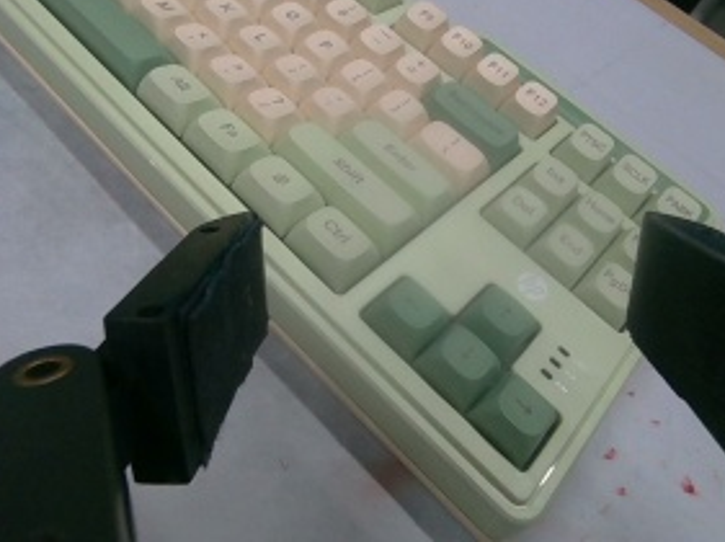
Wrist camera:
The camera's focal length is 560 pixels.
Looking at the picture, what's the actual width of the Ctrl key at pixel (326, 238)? 2.2 cm
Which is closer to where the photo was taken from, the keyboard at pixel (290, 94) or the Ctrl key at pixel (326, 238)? the Ctrl key
